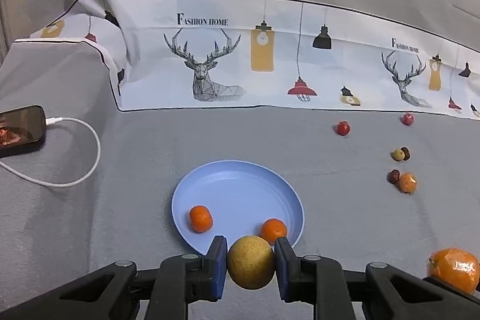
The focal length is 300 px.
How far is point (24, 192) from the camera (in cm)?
25.0
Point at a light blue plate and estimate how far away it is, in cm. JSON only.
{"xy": [236, 183], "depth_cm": 49.5}
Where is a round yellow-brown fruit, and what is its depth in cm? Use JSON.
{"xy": [251, 262], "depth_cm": 12.6}
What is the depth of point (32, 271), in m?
0.21
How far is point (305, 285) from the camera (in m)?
0.10
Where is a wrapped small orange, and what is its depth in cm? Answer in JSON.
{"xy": [407, 182], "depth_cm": 54.3}
